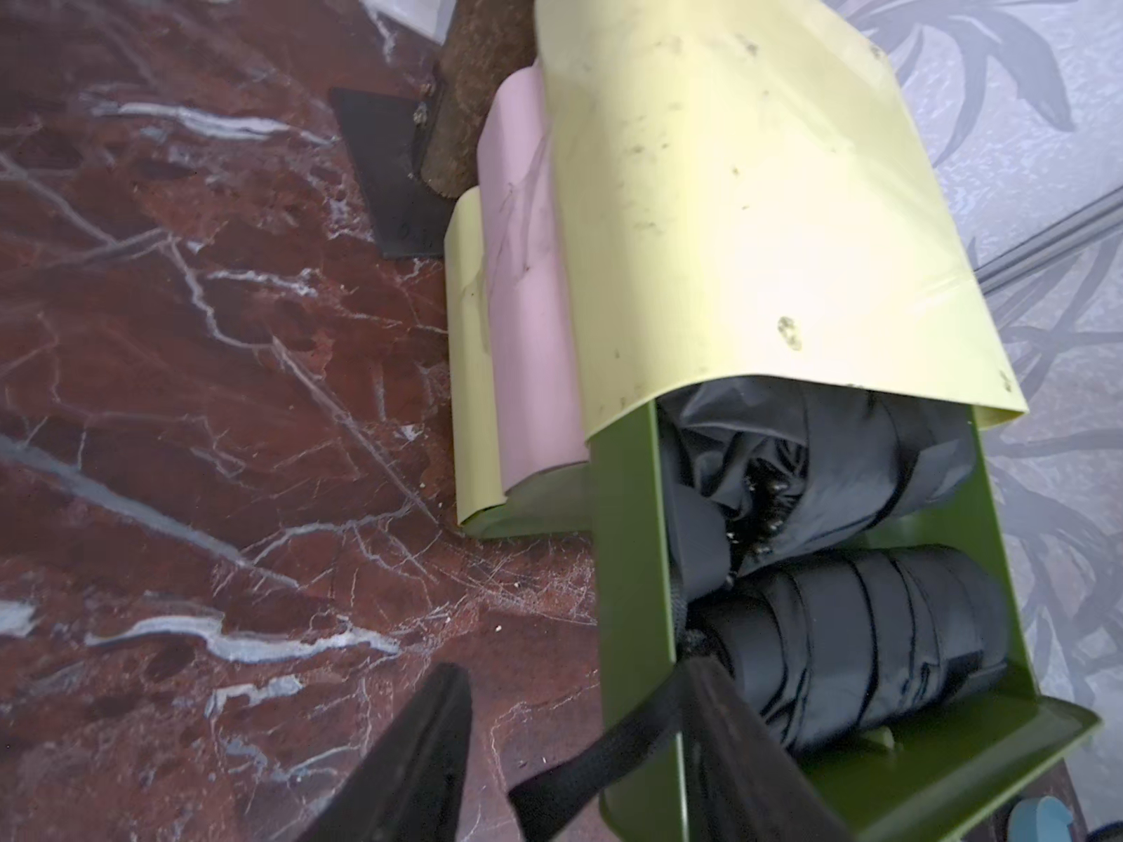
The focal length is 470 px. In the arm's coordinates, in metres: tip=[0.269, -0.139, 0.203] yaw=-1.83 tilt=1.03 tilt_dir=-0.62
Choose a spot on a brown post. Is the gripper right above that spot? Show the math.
Brown post: at (490, 33)
Where the gripper would land: (388, 677)
Error right in the picture ≈ -0.021 m, ignoring height (the point only appears right of the landing spot because of the viewpoint)
Error up in the picture ≈ 0.307 m
Picture right, in the arm's axes = (cos(yaw), sin(yaw)) = (cos(-1.83), sin(-1.83)) = (-0.256, -0.967)
Picture up, in the arm's axes = (-sin(yaw), cos(yaw)) = (0.967, -0.256)
Move = error right × picture right + error up × picture up = -0.021 × (-0.256, -0.967) + 0.307 × (0.967, -0.256) = (0.302, -0.058) m
New position = tip + move = (0.269, -0.139) + (0.302, -0.058) = (0.571, -0.197) m
Length of the move = √(0.302² + (-0.058)²) = 0.308 m
Lined up (within 0.02 m)? 0.308 ≥ 0.02, so no
